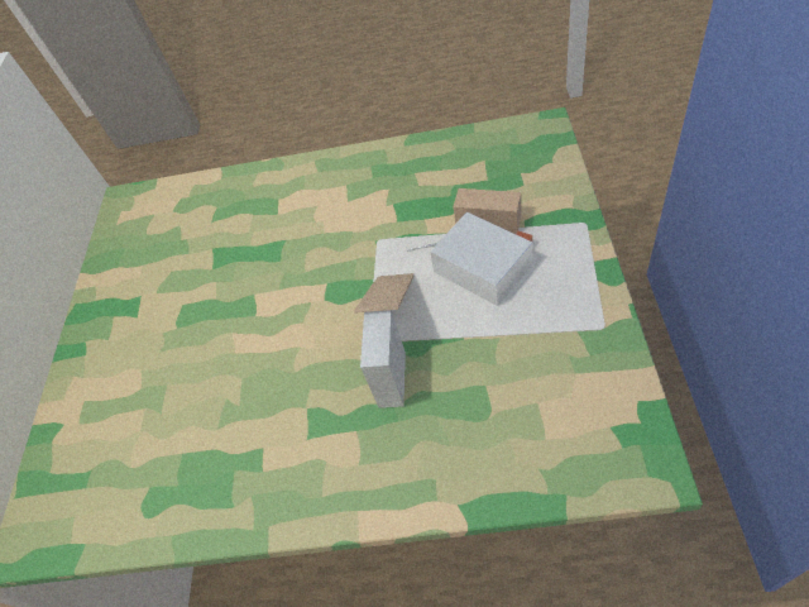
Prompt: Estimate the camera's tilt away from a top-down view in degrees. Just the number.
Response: 37

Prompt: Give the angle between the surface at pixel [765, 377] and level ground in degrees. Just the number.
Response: 90

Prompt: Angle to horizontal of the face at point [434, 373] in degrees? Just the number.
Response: 0

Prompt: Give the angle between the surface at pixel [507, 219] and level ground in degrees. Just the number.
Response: 90

